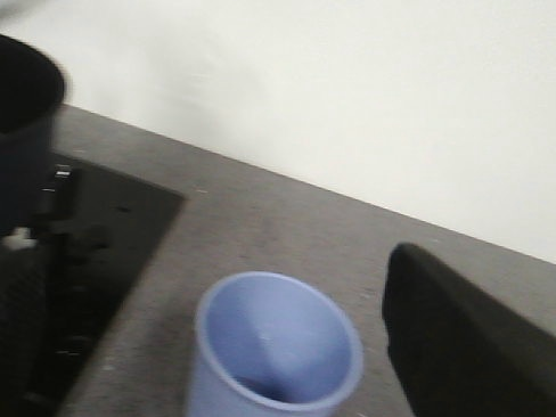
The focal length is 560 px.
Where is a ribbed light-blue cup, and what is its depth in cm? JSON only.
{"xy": [278, 356], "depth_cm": 32.8}
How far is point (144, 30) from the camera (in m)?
0.577
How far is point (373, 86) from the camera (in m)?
0.555
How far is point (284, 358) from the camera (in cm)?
32.6
